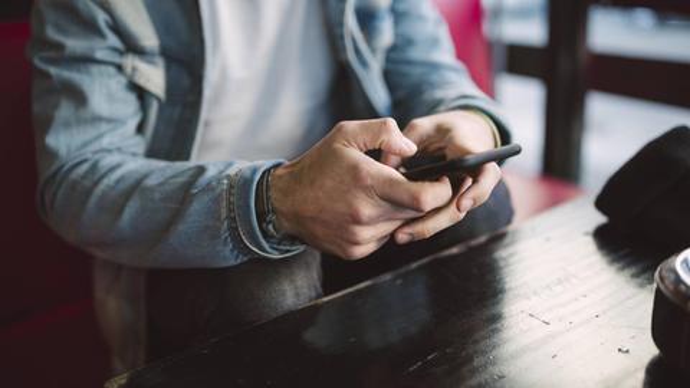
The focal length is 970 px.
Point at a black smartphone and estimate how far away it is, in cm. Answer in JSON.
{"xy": [462, 164], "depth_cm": 92.1}
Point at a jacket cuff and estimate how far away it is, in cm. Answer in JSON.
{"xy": [250, 217], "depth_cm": 97.9}
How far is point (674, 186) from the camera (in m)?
1.047
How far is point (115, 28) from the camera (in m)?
1.134
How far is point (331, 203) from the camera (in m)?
0.948
